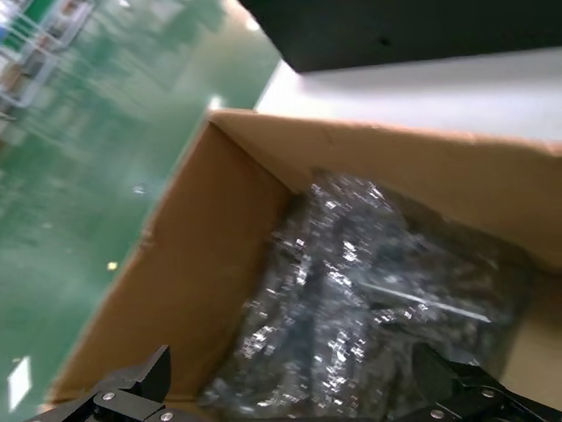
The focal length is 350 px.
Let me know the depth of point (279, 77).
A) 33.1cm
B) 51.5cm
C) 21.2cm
B
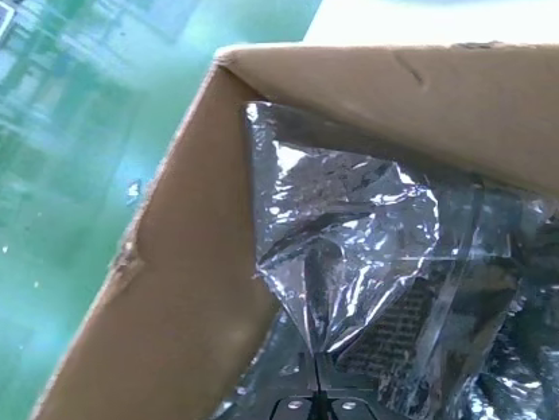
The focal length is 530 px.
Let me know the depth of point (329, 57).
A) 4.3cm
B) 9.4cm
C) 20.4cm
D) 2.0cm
C
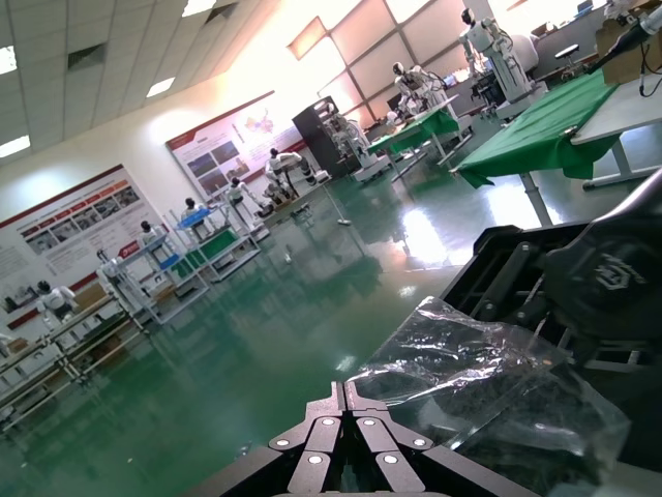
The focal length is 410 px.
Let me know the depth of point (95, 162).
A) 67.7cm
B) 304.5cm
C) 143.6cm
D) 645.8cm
D
